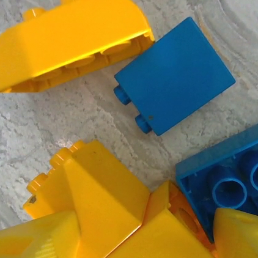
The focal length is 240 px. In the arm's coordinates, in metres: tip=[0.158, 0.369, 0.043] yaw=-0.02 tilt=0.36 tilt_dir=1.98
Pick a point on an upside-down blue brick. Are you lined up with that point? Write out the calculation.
Upside-down blue brick: at (247, 174)
Spot straight below the gripper: (146, 221)
Gap right in the image: about 0.041 m
Gap up in the image: about 0.016 m
Image right, in the arm's axes = (cos(yaw), sin(yaw)) = (cos(-0.02), sin(-0.02)) = (1.000, -0.020)
Image up, in the arm's axes = (-sin(yaw), cos(yaw)) = (0.020, 1.000)
Move = gap right * image right + gap up * image up = 0.041 * (1.000, -0.020) + 0.016 * (0.020, 1.000) = (0.041, 0.015) m
New position = tip + move = (0.158, 0.369) + (0.041, 0.015) = (0.199, 0.384) m
Distance to move = sqrt(0.041^2 + 0.015^2) = 0.044 m
Lined up (within 0.02 m)? 0.044 >= 0.02, so no
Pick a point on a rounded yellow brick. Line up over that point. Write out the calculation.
Rounded yellow brick: at (66, 39)
Spot straight below the gripper: (146, 221)
Gap right in the image: about -0.024 m
Gap up in the image: about 0.069 m
Image right, in the arm's axes = (cos(yaw), sin(yaw)) = (cos(-0.02), sin(-0.02)) = (1.000, -0.020)
Image up, in the arm's axes = (-sin(yaw), cos(yaw)) = (0.020, 1.000)
Move = gap right * image right + gap up * image up = -0.024 * (1.000, -0.020) + 0.069 * (0.020, 1.000) = (-0.023, 0.069) m
New position = tip + move = (0.158, 0.369) + (-0.023, 0.069) = (0.135, 0.438) m
Distance to move = sqrt((-0.023)^2 + 0.069^2) = 0.073 m
Lined up before the move (within 0.02 m)? 0.073 >= 0.02, so no
